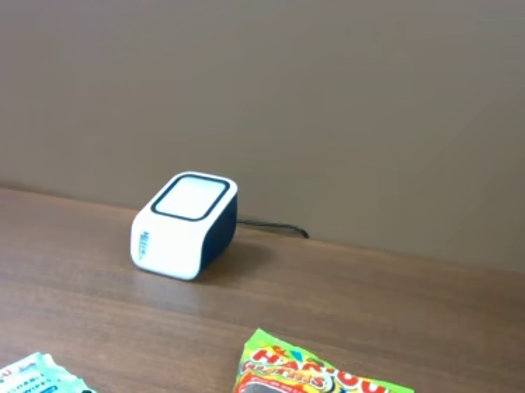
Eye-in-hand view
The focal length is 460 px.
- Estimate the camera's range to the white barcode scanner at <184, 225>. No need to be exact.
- About 49 centimeters from the camera.
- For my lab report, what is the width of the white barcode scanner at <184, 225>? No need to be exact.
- Something like 11 centimeters.
